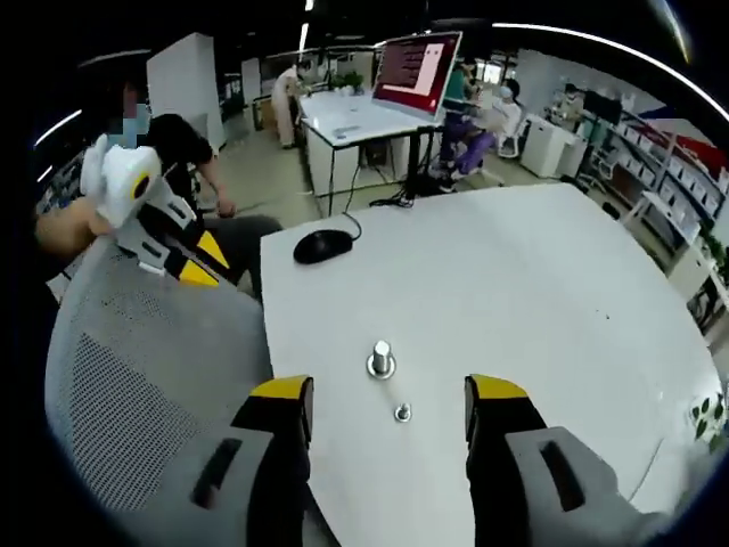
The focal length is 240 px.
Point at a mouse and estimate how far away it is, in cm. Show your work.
Position in the image: (322, 245)
Endpoints: (293, 256), (350, 235)
Size in pixels = sqrt((350 - 293)^2 + (256 - 235)^2) = 61 px
Physical size ≈ 11.0 cm
Distance = focal length * physical size / size in pixels = 240 * 11.0 / 61 = 43.3 cm
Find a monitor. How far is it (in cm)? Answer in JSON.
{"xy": [416, 67], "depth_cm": 43.1}
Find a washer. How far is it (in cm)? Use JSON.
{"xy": [381, 368], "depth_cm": 27.1}
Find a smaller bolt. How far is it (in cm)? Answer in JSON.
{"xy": [402, 411], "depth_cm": 25.5}
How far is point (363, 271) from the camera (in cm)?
40.5
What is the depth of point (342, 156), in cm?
168.8
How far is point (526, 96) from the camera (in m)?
2.462
